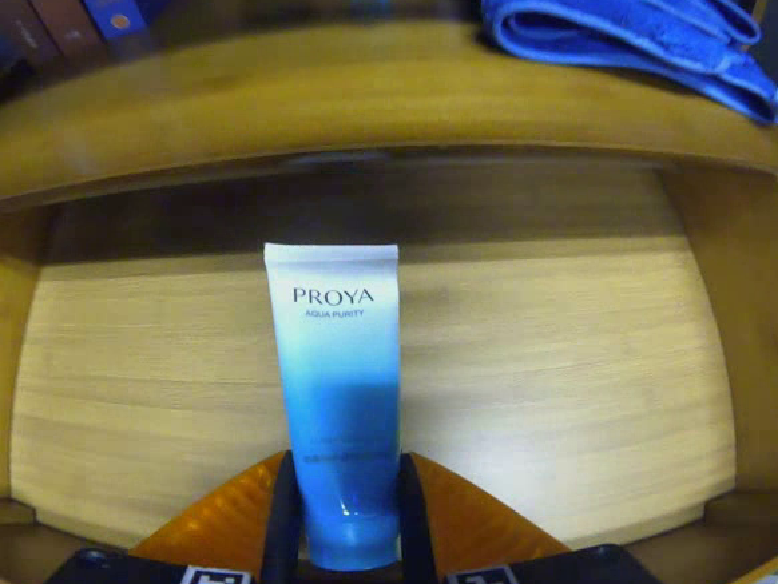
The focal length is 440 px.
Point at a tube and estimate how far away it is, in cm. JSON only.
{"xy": [337, 390], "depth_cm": 12.6}
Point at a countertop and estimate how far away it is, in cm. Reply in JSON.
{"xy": [289, 90], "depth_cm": 17.5}
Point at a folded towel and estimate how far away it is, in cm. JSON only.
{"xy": [610, 3], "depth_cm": 12.5}
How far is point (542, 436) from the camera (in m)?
0.211
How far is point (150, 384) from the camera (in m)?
0.245
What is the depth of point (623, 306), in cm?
23.8
